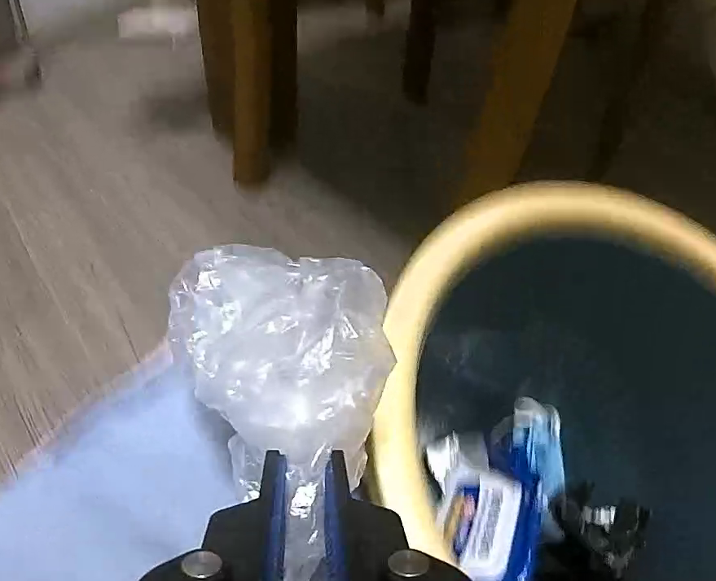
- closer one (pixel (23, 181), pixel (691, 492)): pixel (691, 492)
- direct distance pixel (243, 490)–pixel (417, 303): 9.5 cm
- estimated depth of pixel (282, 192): 64.3 cm
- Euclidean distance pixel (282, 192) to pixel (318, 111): 22.7 cm
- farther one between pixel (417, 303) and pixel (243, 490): pixel (417, 303)
